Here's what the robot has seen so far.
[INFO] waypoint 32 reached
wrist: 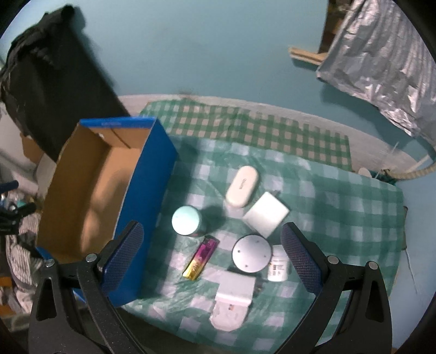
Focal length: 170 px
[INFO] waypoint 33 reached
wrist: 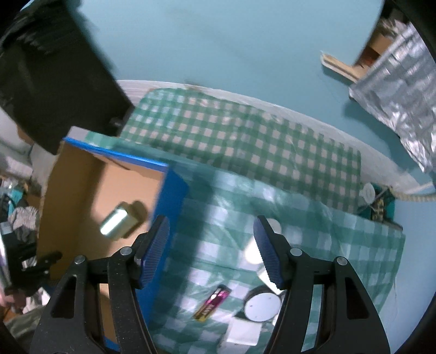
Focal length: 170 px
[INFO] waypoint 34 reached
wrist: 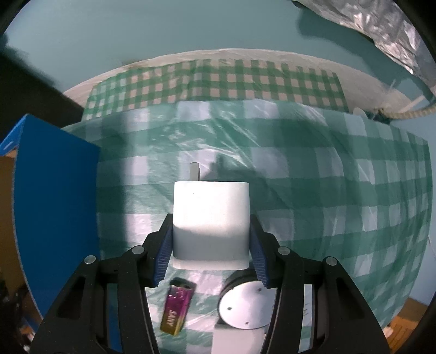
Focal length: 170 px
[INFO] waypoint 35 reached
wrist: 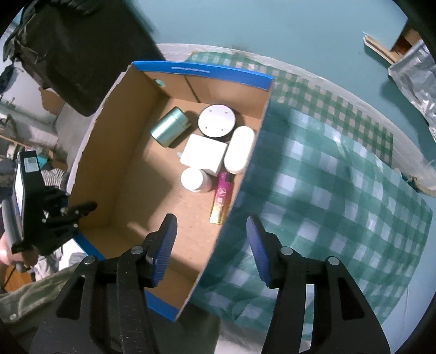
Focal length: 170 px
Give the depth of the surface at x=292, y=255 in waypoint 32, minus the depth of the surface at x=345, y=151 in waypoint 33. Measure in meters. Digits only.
-0.501

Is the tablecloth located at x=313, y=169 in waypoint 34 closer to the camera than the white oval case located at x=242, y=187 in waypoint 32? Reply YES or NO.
YES

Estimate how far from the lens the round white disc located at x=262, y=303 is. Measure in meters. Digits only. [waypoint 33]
0.191

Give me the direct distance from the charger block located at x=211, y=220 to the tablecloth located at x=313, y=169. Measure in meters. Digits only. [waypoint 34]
0.112

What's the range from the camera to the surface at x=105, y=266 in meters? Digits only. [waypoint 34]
0.063

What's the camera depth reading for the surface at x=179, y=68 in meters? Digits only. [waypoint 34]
0.536

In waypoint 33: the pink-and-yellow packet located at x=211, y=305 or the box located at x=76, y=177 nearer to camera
pink-and-yellow packet

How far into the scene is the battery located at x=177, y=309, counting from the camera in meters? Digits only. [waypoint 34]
0.128

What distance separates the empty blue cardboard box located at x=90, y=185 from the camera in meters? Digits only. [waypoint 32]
0.339

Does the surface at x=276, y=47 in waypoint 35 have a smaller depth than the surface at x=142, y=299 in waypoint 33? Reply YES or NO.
NO

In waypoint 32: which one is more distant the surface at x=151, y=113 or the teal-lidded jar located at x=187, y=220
surface at x=151, y=113

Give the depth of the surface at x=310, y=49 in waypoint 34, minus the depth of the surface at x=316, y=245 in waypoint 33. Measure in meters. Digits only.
0.177

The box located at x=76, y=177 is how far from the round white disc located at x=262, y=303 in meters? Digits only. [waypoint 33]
0.399

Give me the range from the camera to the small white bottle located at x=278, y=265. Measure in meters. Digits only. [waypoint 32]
0.207

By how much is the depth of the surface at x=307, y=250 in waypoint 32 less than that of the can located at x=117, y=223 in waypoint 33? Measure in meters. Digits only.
0.161

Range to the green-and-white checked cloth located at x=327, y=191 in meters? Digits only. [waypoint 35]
0.225

